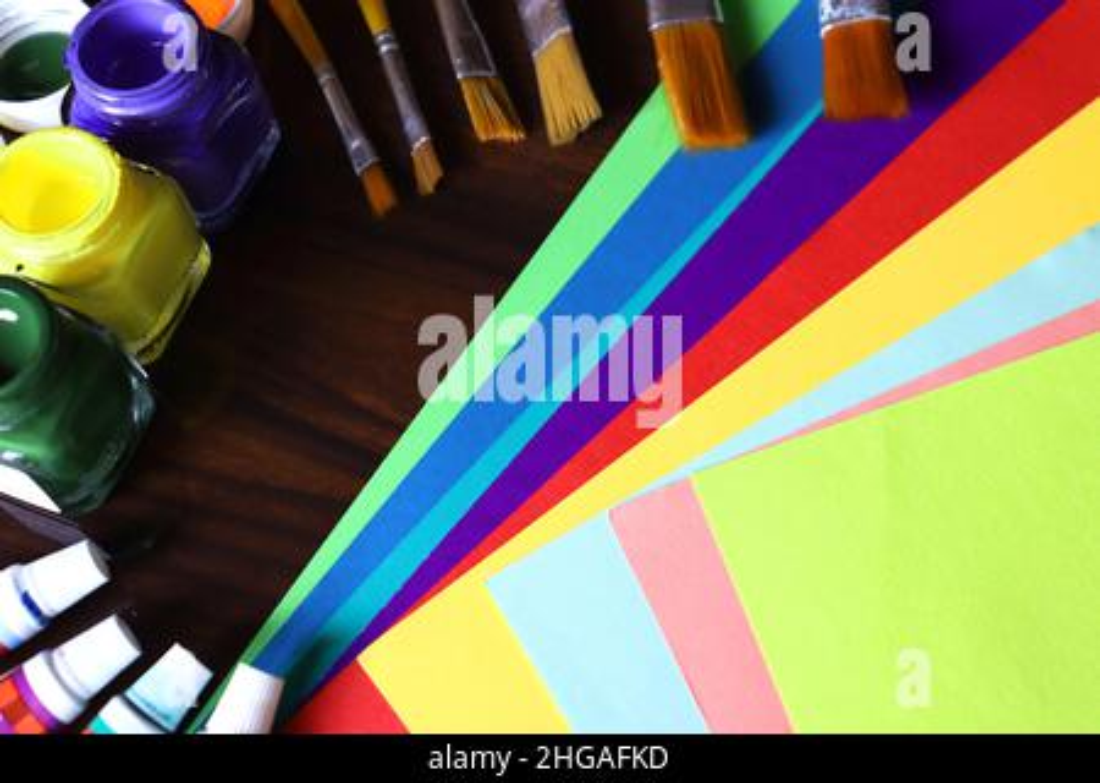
**How wide does the tube cap seen at (64, 576) measure, in centimetres? Just the number.**
1.0

**dist the tube cap seen at (64, 576) to the paintbrush bristle seen at (700, 86), in centimetres? Just the number.**
15.7

**How long is the paintbrush bristle seen at (700, 86) at its longest point, in centimetres? Just the number.**
2.6

